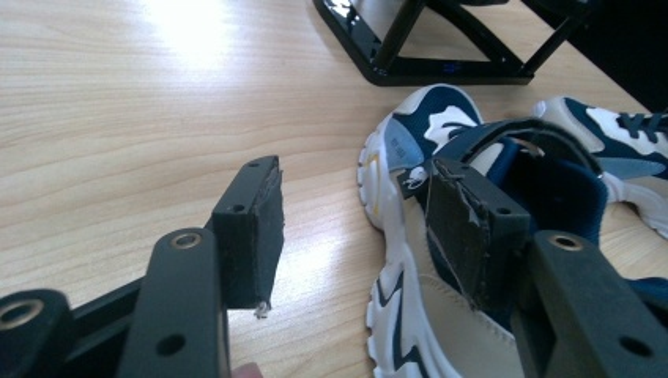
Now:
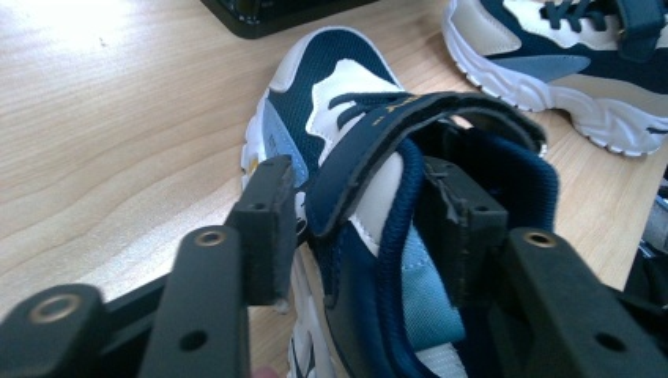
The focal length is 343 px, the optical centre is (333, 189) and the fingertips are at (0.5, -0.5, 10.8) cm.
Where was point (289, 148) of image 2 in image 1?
[410, 144]
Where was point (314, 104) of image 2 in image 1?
[431, 124]
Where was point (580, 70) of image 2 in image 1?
[655, 173]
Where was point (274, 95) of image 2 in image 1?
[400, 116]
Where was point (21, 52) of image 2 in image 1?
[235, 56]
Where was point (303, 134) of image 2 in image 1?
[422, 138]
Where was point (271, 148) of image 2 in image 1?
[393, 146]
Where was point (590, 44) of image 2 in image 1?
[665, 154]
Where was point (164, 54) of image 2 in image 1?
[319, 79]
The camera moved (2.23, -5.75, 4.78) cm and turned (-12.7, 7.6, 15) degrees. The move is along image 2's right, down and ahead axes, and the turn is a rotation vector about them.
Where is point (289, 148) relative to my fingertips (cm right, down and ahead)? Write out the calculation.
Same point in image 1: (410, 144)
Lens distortion: small
With the camera's turn undone = (410, 144) rotated by (12.7, -7.6, -15) degrees = (342, 52)
Shift in y = 52 - 148 = -96 px
Pixels from centre = 52 - 189 = -137 px
Depth = (focal length * move down - pixels from centre * move ahead) / shift = (343 * (-5.75) - (-137) * 4.78) / (-96) = (-1972.25 - (-654.86)) / (-96) = -1317.39 / (-96) = 13.7 cm
Right of the camera = (x - centre x) * depth / focal length = (289 - 333) * 13.7 / 343 = -1.8 cm
Down from the camera = (y - centre y) * depth / focal length = (148 - 189) * 13.7 / 343 = -1.6 cm
From the fingertips = (right, down, depth) - fingertips = (-1.8, -1.6, 13.7) - (0.5, -0.5, 10.8) = (-2.3, -1.1, 2.9) cm
Is that point where the fingertips would close? no
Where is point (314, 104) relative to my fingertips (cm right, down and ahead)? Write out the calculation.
Same point in image 1: (431, 124)
Lens distortion: small
With the camera's turn undone = (431, 124) rotated by (12.7, -7.6, -15) degrees = (358, 25)
Shift in y = 25 - 104 = -79 px
Pixels from centre = 25 - 189 = -164 px
Depth = (focal length * move down - pixels from centre * move ahead) / shift = (343 * (-5.75) - (-164) * 4.78) / (-79) = (-1972.25 - (-783.92)) / (-79) = -1188.33 / (-79) = 15.0 cm
Right of the camera = (x - centre x) * depth / focal length = (314 - 333) * 15.0 / 343 = -0.8 cm
Down from the camera = (y - centre y) * depth / focal length = (104 - 189) * 15.0 / 343 = -3.7 cm
From the fingertips = (right, down, depth) - fingertips = (-0.8, -3.7, 15.0) - (0.5, -0.5, 10.8) = (-1.3, -3.2, 4.2) cm
Is that point where the fingertips would close? no
